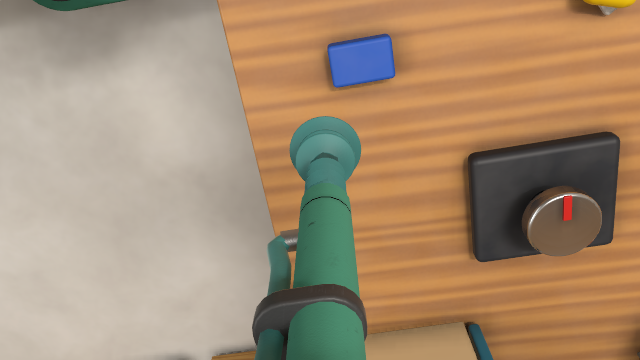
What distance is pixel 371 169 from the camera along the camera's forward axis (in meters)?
0.538

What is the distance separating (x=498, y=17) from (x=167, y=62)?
44.52 inches

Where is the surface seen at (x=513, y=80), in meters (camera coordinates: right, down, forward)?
(0.192, -0.099, 0.498)

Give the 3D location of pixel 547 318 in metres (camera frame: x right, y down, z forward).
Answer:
(0.281, 0.171, 0.621)

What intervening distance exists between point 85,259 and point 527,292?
150.9cm

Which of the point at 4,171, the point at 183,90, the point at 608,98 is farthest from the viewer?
the point at 4,171

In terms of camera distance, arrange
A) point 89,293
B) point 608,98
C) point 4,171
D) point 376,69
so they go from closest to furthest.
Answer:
point 376,69 → point 608,98 → point 4,171 → point 89,293

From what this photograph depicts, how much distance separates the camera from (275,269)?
0.144 metres

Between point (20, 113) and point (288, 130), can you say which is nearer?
point (288, 130)

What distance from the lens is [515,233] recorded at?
54.3 centimetres

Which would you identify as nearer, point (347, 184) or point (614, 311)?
point (347, 184)

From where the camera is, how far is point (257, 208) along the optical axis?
1609 millimetres

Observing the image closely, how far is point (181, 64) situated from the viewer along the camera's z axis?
1.418m

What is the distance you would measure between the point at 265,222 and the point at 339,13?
121.1 cm

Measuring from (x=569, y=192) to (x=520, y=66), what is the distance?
0.130 metres

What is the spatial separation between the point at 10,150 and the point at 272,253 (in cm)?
166.3

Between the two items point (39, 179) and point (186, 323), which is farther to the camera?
point (186, 323)

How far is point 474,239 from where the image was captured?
0.554 metres

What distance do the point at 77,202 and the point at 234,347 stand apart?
2.474ft

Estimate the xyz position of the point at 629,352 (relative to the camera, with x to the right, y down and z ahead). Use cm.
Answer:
(39.6, 22.1, 64.3)

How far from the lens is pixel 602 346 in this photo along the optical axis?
63.9 cm

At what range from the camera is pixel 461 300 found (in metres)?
0.610

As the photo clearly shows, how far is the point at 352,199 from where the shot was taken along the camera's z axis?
1.815 feet
